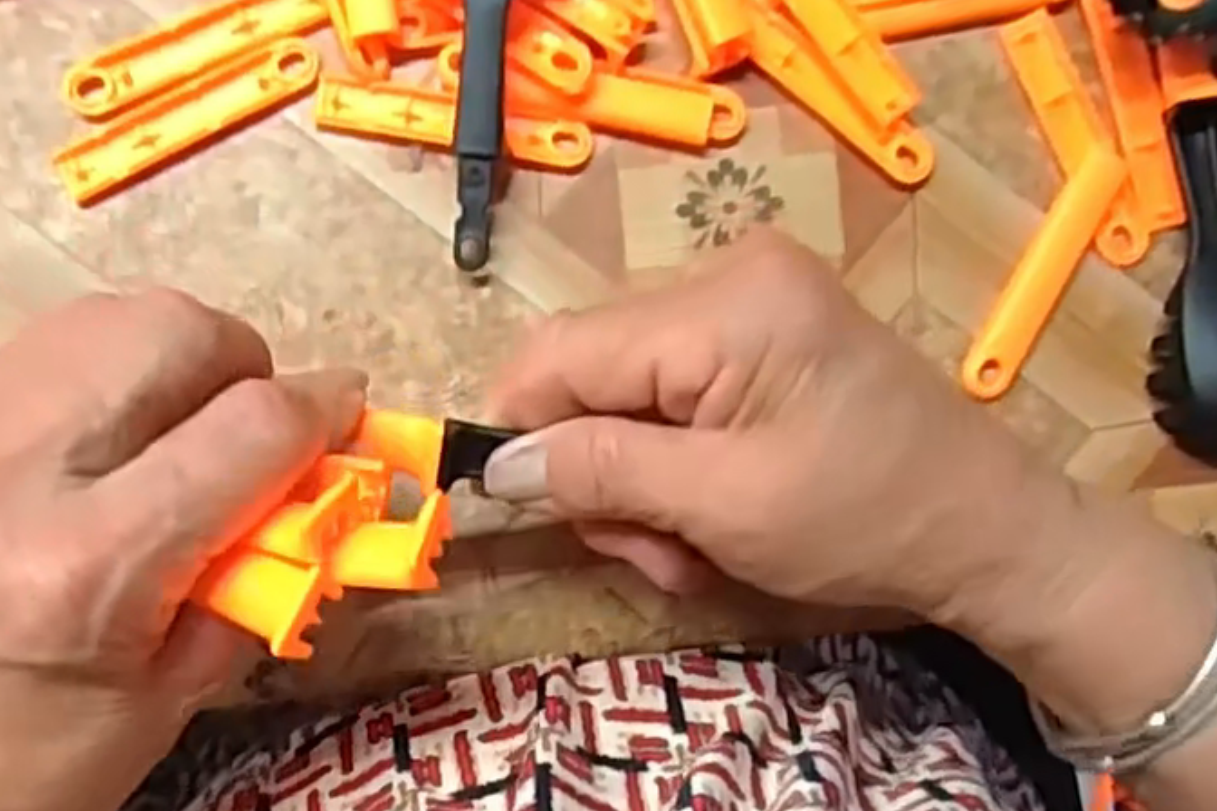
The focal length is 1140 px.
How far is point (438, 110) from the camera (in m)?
0.314
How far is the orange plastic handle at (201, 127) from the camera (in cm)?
31.1
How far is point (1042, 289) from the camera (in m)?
0.323
